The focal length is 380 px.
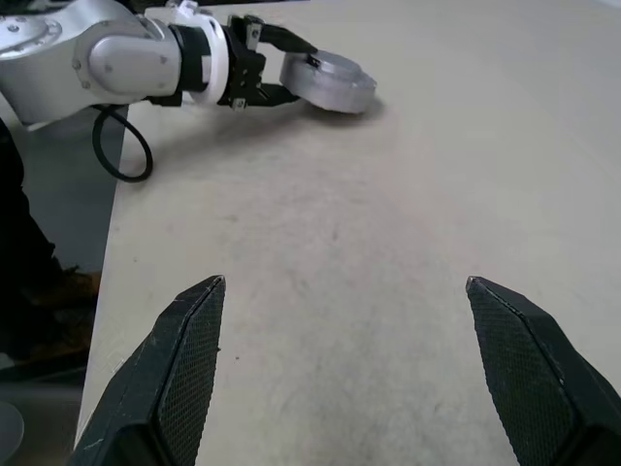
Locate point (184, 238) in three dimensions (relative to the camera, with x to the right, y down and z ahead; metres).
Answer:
(-0.082, 0.005, 0.262)

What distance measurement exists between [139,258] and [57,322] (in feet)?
2.74

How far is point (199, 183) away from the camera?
12.04 inches

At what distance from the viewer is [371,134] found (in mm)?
355

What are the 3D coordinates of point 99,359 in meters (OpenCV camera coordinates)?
(-0.108, 0.068, 0.200)

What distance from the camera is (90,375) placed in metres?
0.19

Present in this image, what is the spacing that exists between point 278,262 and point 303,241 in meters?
0.02

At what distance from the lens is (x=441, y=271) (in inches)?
9.27

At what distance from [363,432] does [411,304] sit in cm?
7.7

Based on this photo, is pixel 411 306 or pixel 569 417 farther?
pixel 411 306

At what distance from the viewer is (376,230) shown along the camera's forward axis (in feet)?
0.86

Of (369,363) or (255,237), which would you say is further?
(255,237)

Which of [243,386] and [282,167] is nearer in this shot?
[243,386]

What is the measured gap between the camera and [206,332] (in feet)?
0.28

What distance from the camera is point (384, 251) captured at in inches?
9.76

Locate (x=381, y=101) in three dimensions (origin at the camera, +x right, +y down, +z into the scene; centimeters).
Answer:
(8.1, -13.6, 40.3)

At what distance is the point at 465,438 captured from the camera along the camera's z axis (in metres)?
0.17

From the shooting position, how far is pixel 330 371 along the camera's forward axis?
19.1cm

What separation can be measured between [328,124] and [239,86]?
0.323ft

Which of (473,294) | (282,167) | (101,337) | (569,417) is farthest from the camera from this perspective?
(282,167)

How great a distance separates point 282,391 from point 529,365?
0.13 metres

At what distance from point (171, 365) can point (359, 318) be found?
156 millimetres

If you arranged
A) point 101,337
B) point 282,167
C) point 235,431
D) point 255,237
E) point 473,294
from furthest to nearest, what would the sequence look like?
1. point 282,167
2. point 255,237
3. point 101,337
4. point 235,431
5. point 473,294
